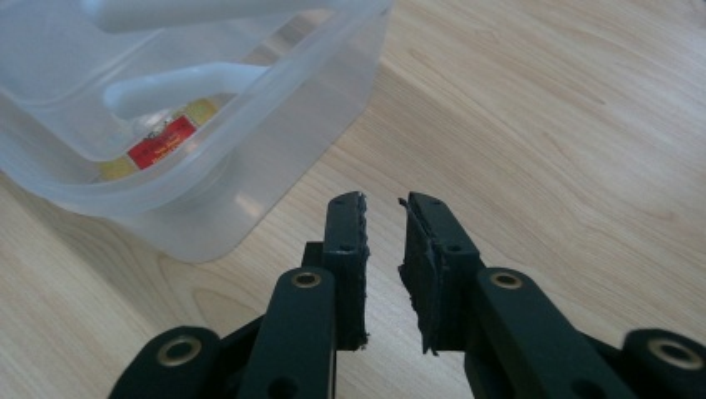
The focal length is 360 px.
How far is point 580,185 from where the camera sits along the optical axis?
0.241 metres

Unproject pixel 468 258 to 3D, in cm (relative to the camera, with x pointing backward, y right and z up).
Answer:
(-7.7, 2.5, -1.3)

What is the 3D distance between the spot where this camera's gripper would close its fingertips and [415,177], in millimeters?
127

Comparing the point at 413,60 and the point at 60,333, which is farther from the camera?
the point at 413,60

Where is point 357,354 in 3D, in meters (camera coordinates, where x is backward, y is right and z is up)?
(-0.188, 0.002, -0.081)

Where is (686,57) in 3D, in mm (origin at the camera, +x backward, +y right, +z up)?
(-298, 277, 118)

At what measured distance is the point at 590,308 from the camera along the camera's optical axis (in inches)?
8.17

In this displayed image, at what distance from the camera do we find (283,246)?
208 millimetres

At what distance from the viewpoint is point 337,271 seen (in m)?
0.079

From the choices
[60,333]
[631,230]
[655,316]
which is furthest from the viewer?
[631,230]

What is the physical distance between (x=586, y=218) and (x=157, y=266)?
261 millimetres

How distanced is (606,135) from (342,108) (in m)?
0.192

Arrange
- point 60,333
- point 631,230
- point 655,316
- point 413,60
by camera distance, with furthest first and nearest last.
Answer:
point 413,60
point 631,230
point 655,316
point 60,333

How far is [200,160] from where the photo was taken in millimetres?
115

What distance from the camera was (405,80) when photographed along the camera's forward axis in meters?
0.264

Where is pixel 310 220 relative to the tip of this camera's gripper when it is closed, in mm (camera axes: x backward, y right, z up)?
(-103, -34, -6)

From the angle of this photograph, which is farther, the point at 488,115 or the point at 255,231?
the point at 488,115

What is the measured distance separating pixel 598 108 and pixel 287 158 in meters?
0.233

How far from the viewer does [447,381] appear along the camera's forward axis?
186mm

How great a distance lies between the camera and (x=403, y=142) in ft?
0.797

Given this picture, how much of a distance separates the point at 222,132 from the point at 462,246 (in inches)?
3.27

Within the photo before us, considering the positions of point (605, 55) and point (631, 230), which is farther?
point (605, 55)

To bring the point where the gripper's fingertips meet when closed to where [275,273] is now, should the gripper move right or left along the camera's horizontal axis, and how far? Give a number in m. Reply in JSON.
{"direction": "left", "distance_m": 0.052}

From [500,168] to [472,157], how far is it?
0.020 meters

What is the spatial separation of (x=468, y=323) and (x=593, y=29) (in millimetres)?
336

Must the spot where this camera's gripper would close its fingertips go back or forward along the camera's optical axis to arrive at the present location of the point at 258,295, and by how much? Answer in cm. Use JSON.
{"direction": "forward", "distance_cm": 8.3}

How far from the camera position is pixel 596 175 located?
0.804ft
